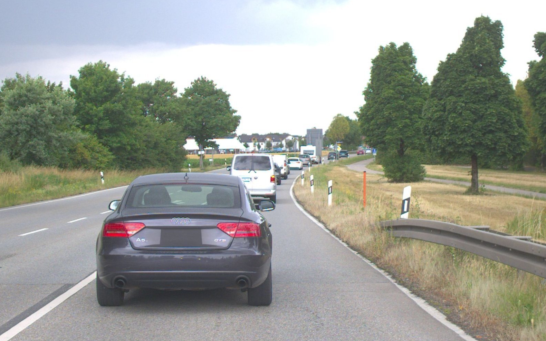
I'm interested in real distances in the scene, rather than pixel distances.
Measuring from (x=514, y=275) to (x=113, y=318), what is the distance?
507cm

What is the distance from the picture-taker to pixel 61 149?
76.1 metres

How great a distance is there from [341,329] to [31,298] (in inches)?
160

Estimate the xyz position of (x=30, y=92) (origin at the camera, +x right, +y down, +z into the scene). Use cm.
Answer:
(-1527, -490, 7447)

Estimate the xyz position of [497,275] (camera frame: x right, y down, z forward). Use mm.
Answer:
(2504, 1164, 13262)

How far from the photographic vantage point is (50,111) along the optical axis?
73438 millimetres

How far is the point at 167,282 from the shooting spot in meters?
11.1

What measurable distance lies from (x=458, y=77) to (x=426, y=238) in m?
51.8

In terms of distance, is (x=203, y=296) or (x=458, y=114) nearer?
(x=203, y=296)

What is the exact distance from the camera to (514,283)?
41.7 feet

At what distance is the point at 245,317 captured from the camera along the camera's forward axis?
11.6 m

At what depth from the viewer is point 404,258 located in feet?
57.4

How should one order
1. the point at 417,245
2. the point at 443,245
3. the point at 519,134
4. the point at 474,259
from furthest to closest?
the point at 519,134 → the point at 417,245 → the point at 443,245 → the point at 474,259

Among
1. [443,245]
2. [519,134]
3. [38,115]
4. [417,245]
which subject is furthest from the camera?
[38,115]

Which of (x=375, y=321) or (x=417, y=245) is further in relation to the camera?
(x=417, y=245)

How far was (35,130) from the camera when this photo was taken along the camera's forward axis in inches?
2912

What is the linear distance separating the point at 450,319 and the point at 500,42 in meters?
58.0

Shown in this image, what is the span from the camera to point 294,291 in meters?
14.1

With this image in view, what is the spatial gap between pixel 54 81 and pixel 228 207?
66450 millimetres

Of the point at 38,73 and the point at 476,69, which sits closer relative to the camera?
the point at 476,69

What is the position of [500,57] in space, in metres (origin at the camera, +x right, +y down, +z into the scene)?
(13.00, -6.40, 67.83)

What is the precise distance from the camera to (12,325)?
36.1 ft

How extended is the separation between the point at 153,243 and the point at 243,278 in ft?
3.02
